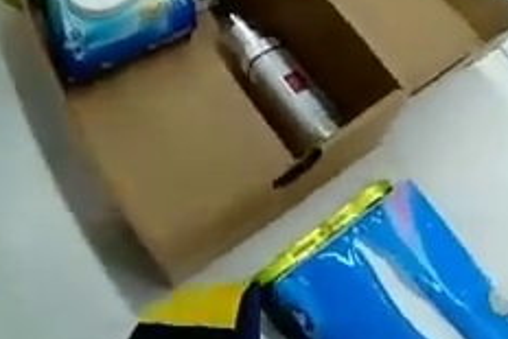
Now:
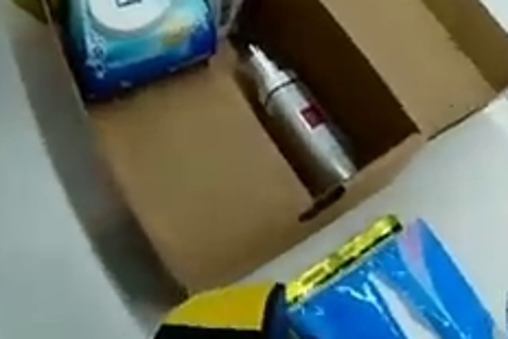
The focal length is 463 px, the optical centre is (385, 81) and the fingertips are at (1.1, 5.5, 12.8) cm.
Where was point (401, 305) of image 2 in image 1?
[390, 270]
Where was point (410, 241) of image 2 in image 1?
[399, 205]
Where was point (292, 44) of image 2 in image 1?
[272, 12]
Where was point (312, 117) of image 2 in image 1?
[295, 82]
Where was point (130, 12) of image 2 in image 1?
out of view
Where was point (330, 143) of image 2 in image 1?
[313, 107]
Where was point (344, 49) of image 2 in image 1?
[324, 11]
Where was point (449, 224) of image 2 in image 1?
[438, 181]
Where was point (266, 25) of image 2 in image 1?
out of view
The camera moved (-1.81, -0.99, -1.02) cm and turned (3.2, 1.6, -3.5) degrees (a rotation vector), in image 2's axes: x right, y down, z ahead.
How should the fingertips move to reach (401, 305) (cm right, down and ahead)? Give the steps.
Match in image 1: (390, 270)
Lens distortion: noticeable, but triangulation still works here
With the camera's turn undone = (390, 270) rotated by (-3.2, -1.6, 3.5) degrees = (364, 301)
Parallax in x = 364 − 401 = -37 px
Pixels from centre = 364 − 385 = -21 px
Depth = (focal length × move right − pixels from centre × move ahead) ÷ parallax = (463 × (-1.81) − (-21) × (-1.02)) ÷ (-37) = (-838.03 − 21.42) ÷ (-37) = -859.45 ÷ (-37) = 23.2 cm
Right of the camera ≈ 0.9 cm
Down from the camera ≈ 12.2 cm
From the fingertips = (right, down, depth) − fingertips = (0.9, 12.2, 23.2) − (1.1, 5.5, 12.8) = (-0.2, 6.7, 10.4) cm
Between the fingers? no
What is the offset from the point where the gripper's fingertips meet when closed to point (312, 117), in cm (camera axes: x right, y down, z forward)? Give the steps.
Match in image 1: (295, 82)
Lens distortion: small
With the camera's turn undone = (295, 82) rotated by (-3.2, -1.6, 3.5) degrees = (281, 102)
Parallax in x = 281 − 312 = -31 px
Pixels from centre = 281 − 385 = -104 px
Depth = (focal length × move right − pixels from centre × move ahead) ÷ parallax = (463 × (-1.81) − (-104) × (-1.02)) ÷ (-31) = (-838.03 − 106.08) ÷ (-31) = -944.11 ÷ (-31) = 30.5 cm
Right of the camera = (x − centre x) × depth ÷ focal length = (312 − 385) × 30.5 ÷ 463 = -4.8 cm
Down from the camera = (y − centre y) × depth ÷ focal length = (117 − 81) × 30.5 ÷ 463 = 2.4 cm
From the fingertips = (right, down, depth) − fingertips = (-4.8, 2.4, 30.5) − (1.1, 5.5, 12.8) = (-5.9, -3.1, 17.7) cm
Between the fingers? no
